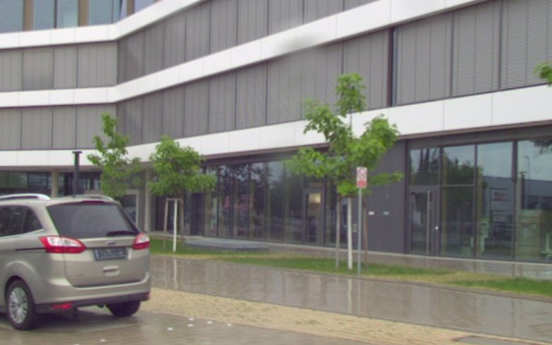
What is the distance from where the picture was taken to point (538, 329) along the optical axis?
8.79 meters

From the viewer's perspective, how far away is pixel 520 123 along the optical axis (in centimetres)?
2328

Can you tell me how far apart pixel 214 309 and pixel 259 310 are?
666 millimetres

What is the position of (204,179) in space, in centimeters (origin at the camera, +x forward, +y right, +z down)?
(2671, -275, 27)

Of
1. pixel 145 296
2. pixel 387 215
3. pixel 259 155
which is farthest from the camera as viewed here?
pixel 259 155

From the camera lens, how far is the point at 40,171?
180 feet

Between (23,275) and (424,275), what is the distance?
37.5 ft

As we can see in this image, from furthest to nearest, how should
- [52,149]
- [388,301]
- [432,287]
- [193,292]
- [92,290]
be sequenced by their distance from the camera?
[52,149] > [432,287] > [193,292] > [388,301] > [92,290]

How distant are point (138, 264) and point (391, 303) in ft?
14.1

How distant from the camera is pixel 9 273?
865 cm

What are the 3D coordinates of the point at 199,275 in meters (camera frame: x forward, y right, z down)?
(15.97, -1.76, 2.30)

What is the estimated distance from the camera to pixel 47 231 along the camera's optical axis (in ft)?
27.7

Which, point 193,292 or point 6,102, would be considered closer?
point 193,292

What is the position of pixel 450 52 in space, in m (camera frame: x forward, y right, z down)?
(25.84, 6.21, -4.15)

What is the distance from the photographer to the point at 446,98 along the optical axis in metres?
25.9

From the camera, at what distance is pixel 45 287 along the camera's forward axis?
8.25m

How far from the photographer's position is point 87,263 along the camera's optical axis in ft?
27.7

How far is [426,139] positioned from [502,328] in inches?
747

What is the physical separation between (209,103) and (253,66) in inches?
175

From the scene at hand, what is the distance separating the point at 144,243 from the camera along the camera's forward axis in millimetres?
9299

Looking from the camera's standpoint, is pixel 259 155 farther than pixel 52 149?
No

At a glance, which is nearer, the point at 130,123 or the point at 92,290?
the point at 92,290

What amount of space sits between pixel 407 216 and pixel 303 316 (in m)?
18.9
